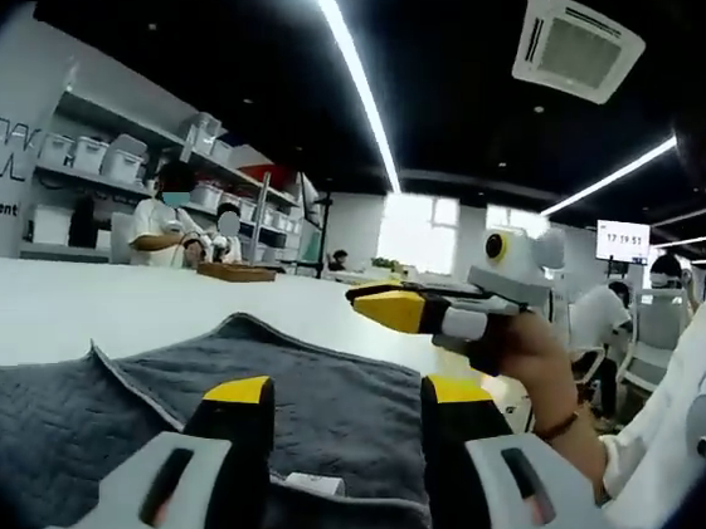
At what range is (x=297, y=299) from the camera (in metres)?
0.91

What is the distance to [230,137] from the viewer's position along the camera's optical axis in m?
3.42

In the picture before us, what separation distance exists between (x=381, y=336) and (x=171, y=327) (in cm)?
43.3

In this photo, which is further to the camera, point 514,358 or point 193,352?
point 193,352

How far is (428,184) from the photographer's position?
17.381 ft

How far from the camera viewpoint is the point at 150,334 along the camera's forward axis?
30.2 cm

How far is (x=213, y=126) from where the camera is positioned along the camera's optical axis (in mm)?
2321

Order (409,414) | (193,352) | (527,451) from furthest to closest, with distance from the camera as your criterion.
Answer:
(193,352) > (409,414) > (527,451)

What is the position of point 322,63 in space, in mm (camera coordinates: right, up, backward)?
(-288, 2042, -2125)

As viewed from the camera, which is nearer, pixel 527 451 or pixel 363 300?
pixel 527 451

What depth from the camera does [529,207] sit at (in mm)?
5047

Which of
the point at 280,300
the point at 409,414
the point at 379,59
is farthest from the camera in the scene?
the point at 379,59

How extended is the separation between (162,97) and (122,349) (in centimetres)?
332.9

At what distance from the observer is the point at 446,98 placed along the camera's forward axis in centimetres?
249.5

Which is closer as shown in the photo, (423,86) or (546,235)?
(546,235)

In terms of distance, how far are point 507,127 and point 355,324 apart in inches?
134.98

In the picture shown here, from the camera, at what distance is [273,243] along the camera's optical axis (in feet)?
14.85

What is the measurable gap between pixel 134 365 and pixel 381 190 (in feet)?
20.05

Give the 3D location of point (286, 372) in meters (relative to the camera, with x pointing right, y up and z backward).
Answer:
(-0.082, -0.135, -0.304)

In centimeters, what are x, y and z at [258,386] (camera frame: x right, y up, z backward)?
(-3.9, -5.2, -9.9)

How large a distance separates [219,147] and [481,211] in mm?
5419

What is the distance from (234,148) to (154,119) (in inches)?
62.55

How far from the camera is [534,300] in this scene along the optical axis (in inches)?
7.53
